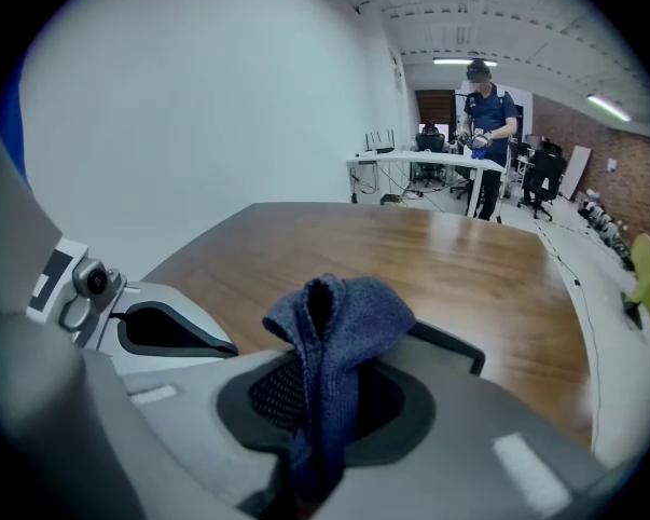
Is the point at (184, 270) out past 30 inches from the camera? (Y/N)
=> N
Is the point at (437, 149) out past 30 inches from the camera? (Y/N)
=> Y
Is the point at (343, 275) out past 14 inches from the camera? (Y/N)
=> N
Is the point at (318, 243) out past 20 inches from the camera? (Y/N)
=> N
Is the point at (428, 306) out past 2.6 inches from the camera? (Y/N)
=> Y
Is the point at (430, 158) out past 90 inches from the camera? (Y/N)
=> N
